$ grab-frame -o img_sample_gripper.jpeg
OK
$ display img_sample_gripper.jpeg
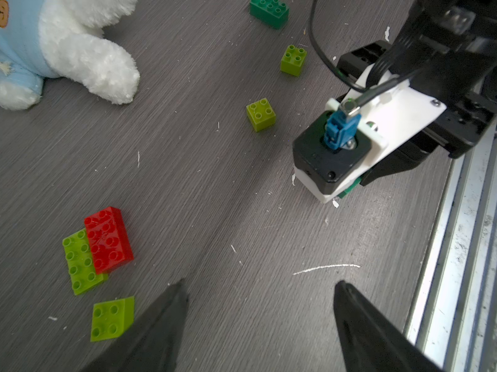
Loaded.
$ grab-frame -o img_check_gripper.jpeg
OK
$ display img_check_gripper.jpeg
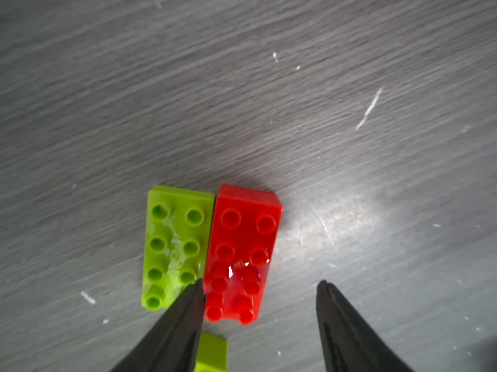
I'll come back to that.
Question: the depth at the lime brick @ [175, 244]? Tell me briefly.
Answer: About 105 millimetres from the camera.

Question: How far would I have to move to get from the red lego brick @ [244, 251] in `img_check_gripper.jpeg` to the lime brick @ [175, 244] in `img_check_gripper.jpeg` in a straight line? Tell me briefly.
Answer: They're about 34 millimetres apart.

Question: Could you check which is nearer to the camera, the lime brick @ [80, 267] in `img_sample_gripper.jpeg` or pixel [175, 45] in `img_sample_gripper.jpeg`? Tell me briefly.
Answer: The closer one is the lime brick @ [80, 267] in `img_sample_gripper.jpeg`.

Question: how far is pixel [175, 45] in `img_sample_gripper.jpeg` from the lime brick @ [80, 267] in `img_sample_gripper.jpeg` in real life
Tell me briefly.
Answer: They're about 334 millimetres apart.

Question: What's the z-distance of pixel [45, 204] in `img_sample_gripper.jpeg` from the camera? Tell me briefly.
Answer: About 278 millimetres from the camera.

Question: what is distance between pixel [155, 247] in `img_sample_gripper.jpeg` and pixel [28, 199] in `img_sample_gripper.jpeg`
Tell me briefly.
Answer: roughly 182 millimetres

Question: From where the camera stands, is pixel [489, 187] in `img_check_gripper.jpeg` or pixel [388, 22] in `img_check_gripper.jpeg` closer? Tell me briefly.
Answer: Pixel [388, 22] in `img_check_gripper.jpeg` is nearer the lens.

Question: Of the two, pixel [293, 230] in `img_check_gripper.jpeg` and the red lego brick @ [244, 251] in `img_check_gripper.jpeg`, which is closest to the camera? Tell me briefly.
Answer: The red lego brick @ [244, 251] in `img_check_gripper.jpeg` is in front.

